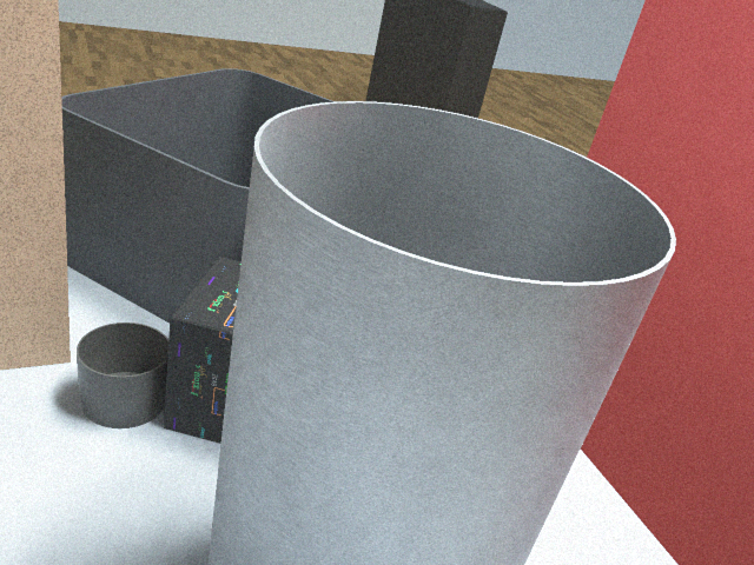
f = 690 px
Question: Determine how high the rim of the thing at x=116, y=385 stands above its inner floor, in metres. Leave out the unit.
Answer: 0.036

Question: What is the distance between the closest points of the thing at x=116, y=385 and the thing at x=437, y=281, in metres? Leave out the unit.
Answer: 0.090

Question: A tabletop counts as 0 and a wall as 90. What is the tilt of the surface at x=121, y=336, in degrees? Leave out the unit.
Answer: 89

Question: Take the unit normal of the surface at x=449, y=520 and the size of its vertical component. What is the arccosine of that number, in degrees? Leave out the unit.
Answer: 90

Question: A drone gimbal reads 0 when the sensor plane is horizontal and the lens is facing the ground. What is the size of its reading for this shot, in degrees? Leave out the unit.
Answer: 60

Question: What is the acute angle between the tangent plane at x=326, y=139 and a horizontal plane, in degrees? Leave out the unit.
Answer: 90

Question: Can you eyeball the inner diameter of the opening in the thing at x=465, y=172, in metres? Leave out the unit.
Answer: 0.124

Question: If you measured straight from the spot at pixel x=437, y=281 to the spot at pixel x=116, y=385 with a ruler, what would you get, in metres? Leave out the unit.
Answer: 0.267

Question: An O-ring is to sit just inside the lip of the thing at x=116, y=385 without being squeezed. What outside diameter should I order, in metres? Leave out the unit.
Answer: 0.048

